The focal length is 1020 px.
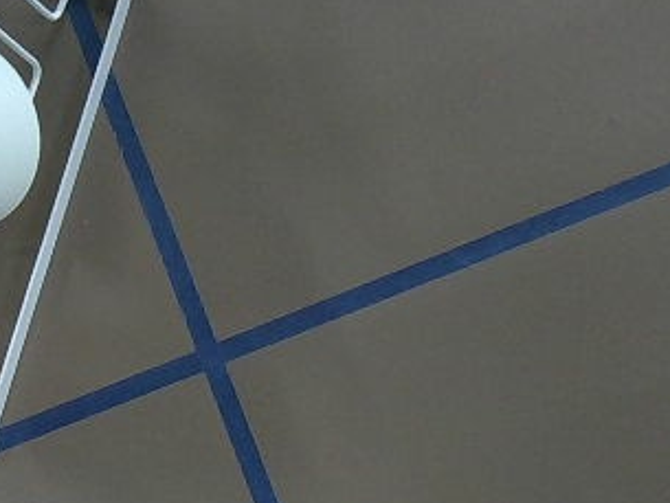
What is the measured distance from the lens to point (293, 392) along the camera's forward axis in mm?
450

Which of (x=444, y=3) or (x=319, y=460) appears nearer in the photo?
(x=319, y=460)

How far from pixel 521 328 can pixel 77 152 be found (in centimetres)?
21.5

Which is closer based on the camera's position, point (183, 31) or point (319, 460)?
point (319, 460)

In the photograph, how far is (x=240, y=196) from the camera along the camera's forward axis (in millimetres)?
464

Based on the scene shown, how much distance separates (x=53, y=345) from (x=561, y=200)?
0.775 feet

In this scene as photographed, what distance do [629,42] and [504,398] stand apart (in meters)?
0.170

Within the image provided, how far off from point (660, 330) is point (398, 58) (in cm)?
16.7

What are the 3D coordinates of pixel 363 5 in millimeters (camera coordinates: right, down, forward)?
(13, -113, 477)

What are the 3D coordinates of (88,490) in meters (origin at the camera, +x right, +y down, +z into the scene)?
(-0.109, 0.106, 0.444)

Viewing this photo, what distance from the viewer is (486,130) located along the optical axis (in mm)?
467

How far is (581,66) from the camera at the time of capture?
1.544ft

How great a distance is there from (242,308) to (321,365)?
4.4cm

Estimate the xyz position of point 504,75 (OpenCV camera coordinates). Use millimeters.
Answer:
(76, -79, 471)

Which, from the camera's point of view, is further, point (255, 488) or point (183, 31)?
point (183, 31)

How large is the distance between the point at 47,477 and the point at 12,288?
87 millimetres

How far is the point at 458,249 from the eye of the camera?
0.459 meters

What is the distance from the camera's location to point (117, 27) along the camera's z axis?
0.475 meters

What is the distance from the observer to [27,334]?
455 millimetres

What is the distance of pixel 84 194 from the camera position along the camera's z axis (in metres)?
0.466

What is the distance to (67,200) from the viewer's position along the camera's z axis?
0.464 m
